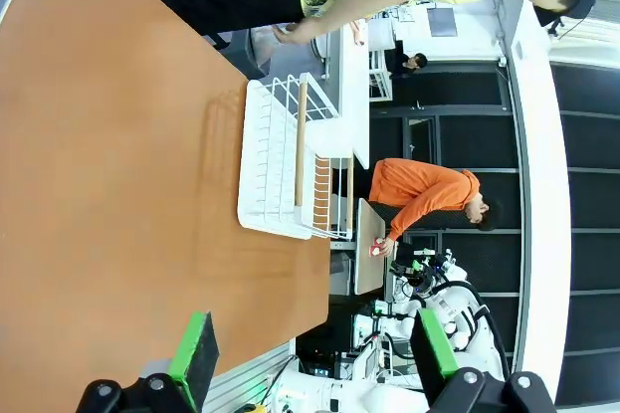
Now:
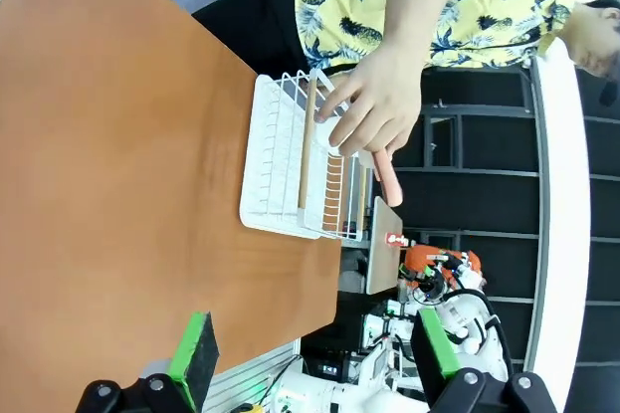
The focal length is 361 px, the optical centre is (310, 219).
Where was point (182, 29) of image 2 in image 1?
[179, 35]
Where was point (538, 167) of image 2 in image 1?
[518, 163]
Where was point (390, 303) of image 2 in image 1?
[377, 303]
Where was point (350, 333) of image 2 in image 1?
[340, 335]
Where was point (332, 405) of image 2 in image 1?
[332, 401]
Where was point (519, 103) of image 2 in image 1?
[497, 101]
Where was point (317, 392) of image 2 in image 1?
[317, 390]
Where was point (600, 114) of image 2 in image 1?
[577, 108]
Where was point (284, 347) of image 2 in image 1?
[281, 347]
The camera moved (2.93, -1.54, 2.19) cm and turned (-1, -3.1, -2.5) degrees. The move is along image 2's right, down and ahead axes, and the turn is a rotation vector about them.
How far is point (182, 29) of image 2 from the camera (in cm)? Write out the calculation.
Match in image 1: (179, 35)
Lens distortion: too large to triangulate
Estimated depth ≈ 47.4 cm
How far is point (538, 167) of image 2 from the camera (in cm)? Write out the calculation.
Match in image 1: (518, 163)
Lens distortion: too large to triangulate
Estimated depth ≈ 443.9 cm
